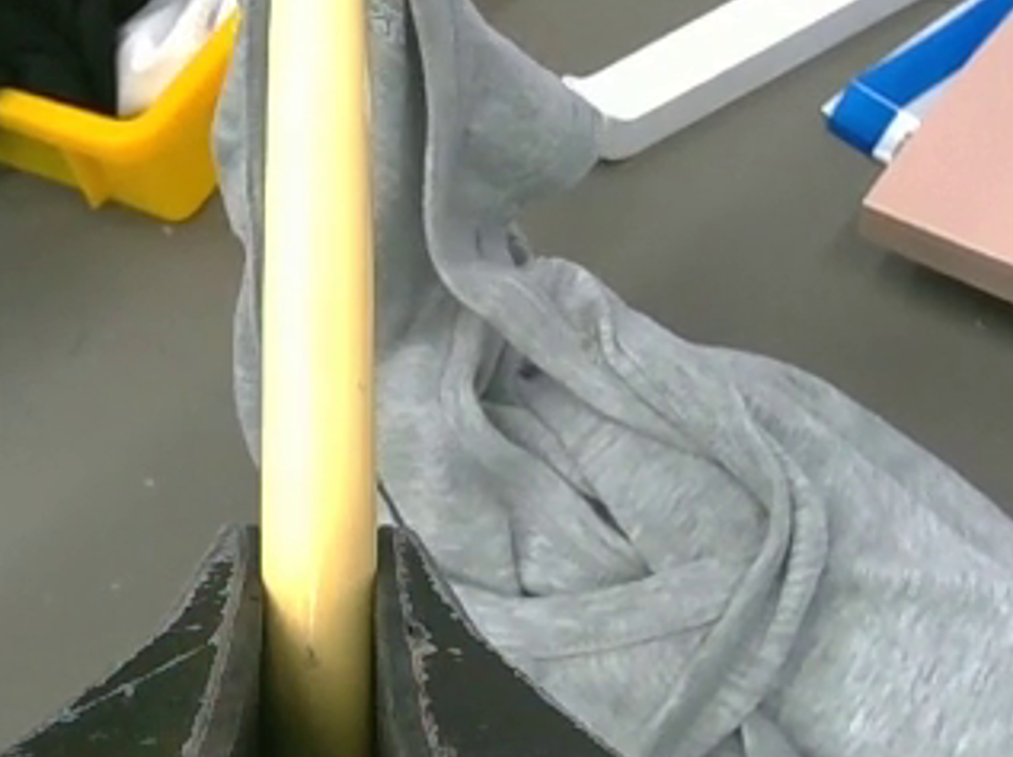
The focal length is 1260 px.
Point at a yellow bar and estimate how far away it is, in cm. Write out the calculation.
Location: (314, 209)
Endpoints: (263, 391), (372, 391)
Apparent span = 372 - 263 = 109 px
Real span ≈ 1.1 cm
Depth = focal length * real span / apparent span = 1260 * 1.1 / 109 = 12.7 cm
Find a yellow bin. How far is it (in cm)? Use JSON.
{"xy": [145, 161], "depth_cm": 46.1}
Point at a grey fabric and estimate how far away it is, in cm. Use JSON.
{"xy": [720, 560], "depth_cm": 29.5}
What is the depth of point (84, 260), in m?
0.511
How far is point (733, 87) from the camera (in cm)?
47.7
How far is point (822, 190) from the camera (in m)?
0.448
